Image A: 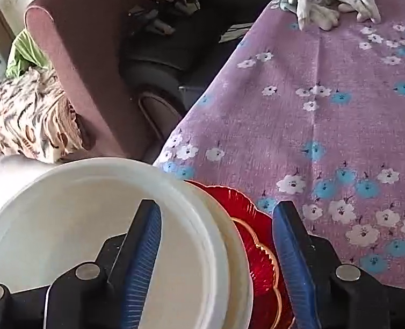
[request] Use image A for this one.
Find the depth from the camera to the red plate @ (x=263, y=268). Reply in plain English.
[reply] I'd estimate 0.24m.
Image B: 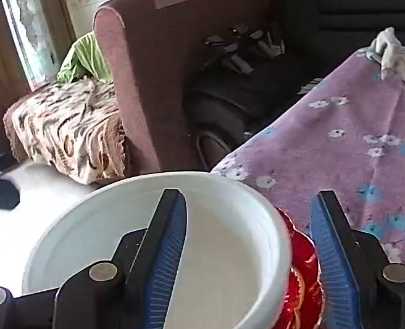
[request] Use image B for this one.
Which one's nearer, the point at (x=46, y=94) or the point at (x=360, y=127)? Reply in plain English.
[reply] The nearer one is the point at (x=360, y=127).
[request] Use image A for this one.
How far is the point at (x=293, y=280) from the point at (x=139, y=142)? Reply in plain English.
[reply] 1.52m or so.
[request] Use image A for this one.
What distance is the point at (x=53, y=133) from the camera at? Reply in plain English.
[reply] Looks like 1.57m.
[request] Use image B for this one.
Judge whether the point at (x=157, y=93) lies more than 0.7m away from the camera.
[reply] Yep.
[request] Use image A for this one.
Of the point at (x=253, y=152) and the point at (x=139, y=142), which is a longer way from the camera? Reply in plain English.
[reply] The point at (x=139, y=142) is deeper.
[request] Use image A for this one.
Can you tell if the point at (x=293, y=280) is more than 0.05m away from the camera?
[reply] Yep.
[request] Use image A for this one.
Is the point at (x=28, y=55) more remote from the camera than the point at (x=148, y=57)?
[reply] Yep.
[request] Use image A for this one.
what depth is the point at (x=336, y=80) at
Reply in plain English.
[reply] 0.39m from the camera.
